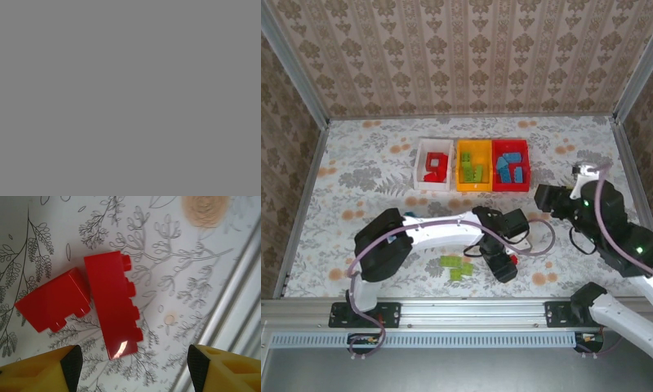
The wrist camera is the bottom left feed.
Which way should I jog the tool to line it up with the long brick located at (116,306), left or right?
left
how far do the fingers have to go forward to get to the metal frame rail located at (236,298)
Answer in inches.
2.5
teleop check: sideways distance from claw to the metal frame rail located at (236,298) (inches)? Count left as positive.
-3.8
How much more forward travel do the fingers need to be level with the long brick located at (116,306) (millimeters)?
8
